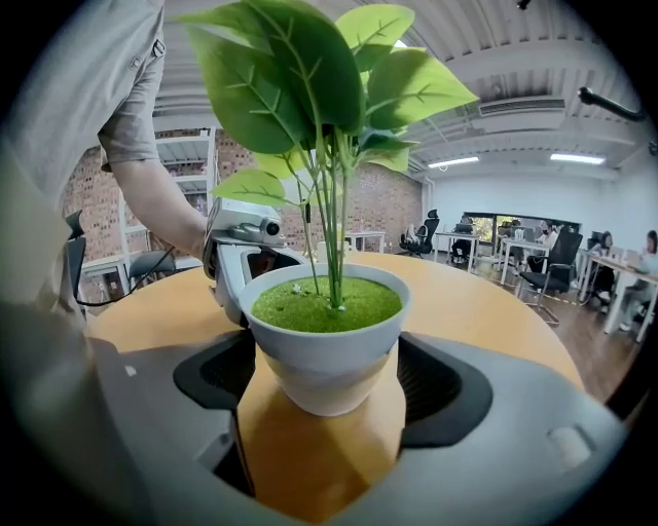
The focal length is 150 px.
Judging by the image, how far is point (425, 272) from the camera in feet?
1.417

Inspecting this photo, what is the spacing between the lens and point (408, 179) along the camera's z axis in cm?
410.2

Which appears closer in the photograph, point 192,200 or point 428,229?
point 192,200

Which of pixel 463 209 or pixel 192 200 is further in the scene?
pixel 463 209

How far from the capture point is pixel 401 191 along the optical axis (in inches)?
155.35

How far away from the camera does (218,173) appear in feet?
5.783

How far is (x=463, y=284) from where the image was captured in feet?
1.052

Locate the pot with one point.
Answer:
(327,338)

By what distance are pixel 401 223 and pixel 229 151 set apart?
14.062 ft

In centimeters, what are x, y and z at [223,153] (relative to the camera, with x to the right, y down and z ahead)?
(-146.5, -148.8, 172.8)

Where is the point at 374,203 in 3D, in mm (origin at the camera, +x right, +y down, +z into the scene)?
(1135, -1261, 3442)

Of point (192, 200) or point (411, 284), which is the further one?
point (192, 200)

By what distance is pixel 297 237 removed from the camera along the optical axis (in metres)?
2.596

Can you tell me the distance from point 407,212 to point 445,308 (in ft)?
15.718

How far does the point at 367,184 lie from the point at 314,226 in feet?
5.456

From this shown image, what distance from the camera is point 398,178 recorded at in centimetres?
381.2

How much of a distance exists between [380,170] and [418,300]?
403.2 centimetres

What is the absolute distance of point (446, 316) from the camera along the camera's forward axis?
0.210 m
